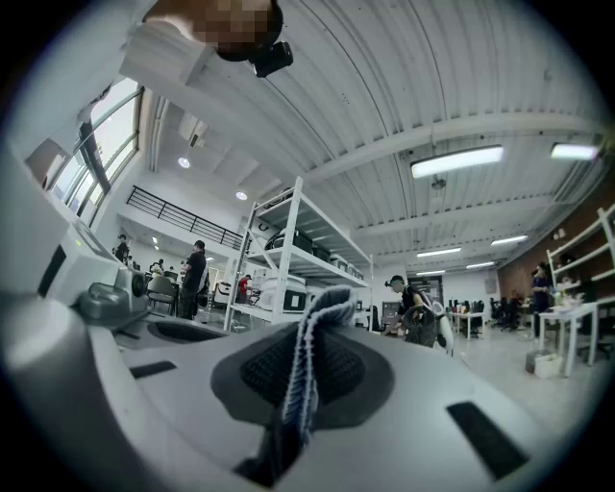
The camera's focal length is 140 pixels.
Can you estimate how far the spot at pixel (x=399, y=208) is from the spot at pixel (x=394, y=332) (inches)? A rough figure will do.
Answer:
Roughly 172in.
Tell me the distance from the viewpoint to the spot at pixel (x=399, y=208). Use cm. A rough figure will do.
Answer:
Roughly 253cm.
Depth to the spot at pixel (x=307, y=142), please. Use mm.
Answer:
Close to 1598mm.
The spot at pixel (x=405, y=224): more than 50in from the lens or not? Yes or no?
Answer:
Yes.
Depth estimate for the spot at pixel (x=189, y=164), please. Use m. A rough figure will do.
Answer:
Approximately 4.11m.
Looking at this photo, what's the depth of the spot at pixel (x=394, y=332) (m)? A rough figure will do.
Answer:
4.29m.
